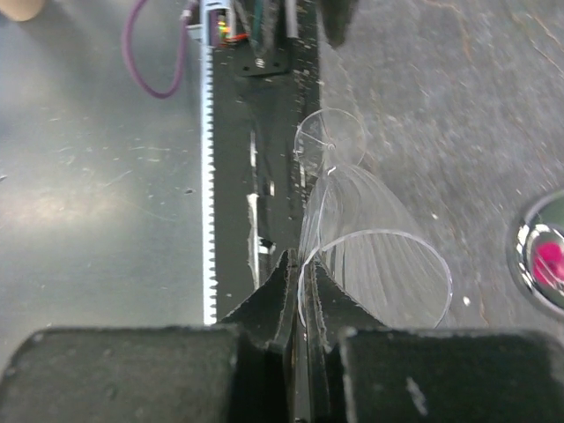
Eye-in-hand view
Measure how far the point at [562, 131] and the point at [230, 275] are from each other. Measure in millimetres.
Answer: 416 mm
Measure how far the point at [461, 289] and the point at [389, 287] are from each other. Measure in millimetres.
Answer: 77 mm
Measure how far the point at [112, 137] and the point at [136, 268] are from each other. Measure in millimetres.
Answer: 178 mm
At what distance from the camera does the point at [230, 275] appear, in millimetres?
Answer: 453 mm
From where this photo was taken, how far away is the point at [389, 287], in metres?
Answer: 0.418 m
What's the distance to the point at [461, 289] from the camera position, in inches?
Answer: 15.9 in
